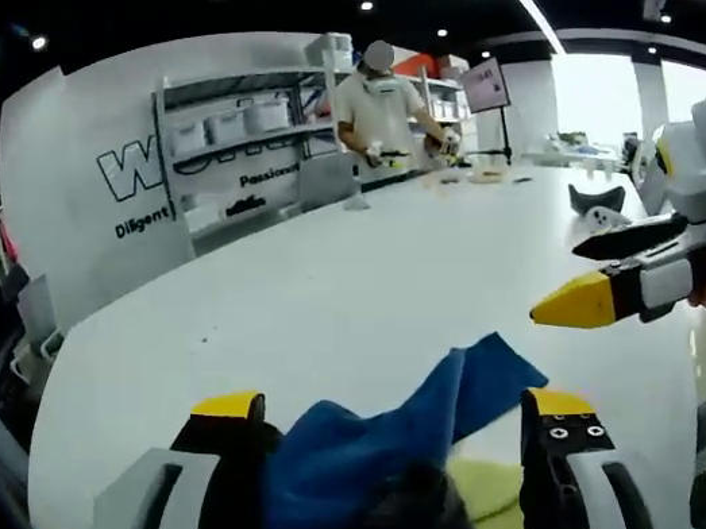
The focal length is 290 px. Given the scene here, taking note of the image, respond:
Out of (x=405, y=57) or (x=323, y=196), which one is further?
(x=405, y=57)

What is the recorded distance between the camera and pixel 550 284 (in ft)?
1.103

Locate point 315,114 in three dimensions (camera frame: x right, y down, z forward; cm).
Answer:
(-40.0, -143.3, 246.9)

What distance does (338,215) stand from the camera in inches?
39.42

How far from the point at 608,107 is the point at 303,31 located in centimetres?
515.5

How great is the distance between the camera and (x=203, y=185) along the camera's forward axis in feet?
7.504

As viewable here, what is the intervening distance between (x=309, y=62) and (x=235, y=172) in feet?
4.690

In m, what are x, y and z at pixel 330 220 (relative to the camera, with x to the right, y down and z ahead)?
(-0.077, -0.144, 0.939)

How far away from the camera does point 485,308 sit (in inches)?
12.96

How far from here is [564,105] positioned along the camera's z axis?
3659 mm

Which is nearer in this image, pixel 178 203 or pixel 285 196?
pixel 178 203

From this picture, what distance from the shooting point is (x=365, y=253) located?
1.957ft

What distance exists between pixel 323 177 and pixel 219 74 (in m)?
1.257

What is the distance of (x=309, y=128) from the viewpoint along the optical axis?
2202mm

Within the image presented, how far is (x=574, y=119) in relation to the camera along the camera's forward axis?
142.66 inches

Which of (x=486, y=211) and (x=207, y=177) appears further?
(x=207, y=177)

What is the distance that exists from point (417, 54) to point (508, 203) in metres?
4.746
